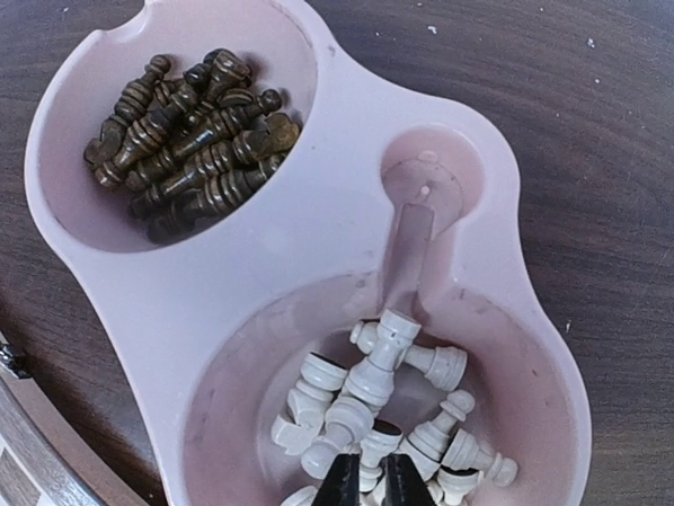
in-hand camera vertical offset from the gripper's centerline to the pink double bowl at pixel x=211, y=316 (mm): 33 up
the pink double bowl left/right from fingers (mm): 46 left
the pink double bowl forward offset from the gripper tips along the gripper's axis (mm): 26
